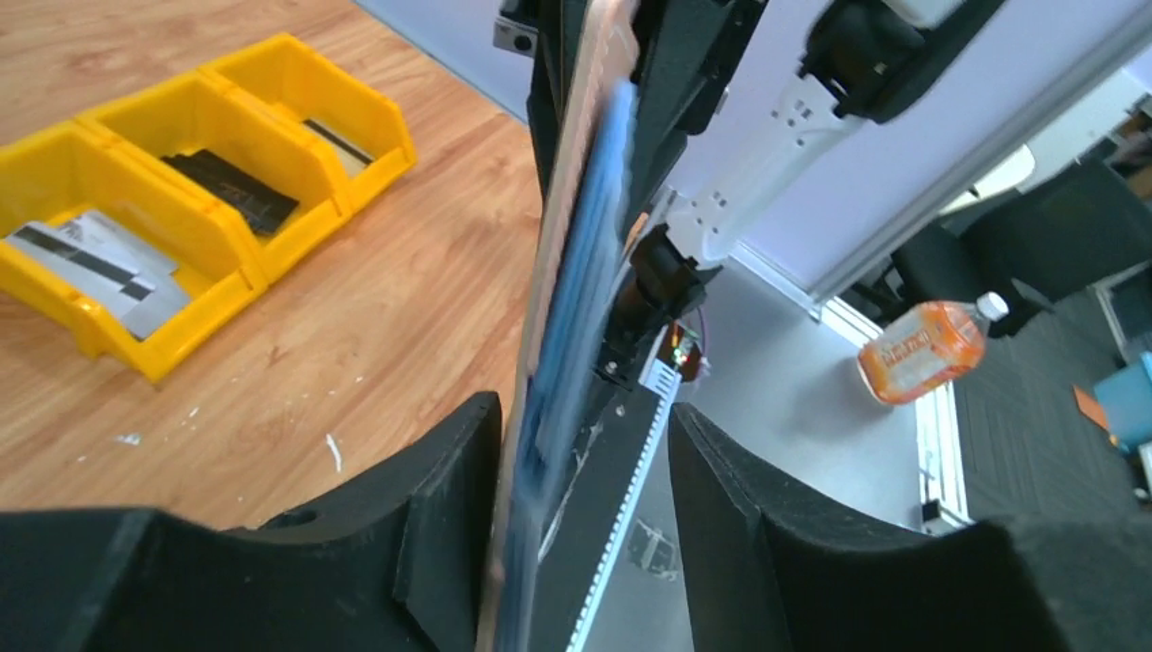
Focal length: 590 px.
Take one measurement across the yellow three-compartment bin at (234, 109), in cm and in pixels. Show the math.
Physical size ≈ 19.0 cm
Edges: (116, 100), (269, 282)
Apparent size = sqrt((269 - 116)^2 + (282 - 100)^2) = 238 px
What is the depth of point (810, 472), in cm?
71.6
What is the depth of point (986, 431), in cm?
256.2
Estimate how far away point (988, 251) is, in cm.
235.6
